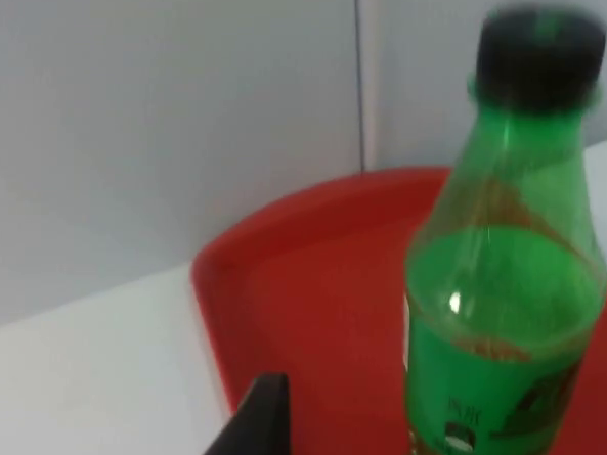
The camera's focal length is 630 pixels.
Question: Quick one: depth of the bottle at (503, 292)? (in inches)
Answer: 7.2 in

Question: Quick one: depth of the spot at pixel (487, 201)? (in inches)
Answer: 7.0 in

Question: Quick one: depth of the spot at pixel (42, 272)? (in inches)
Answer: 16.5 in

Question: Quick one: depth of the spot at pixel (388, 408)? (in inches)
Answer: 14.0 in

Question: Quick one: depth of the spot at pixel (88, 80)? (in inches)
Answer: 14.2 in

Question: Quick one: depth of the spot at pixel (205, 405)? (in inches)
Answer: 14.7 in

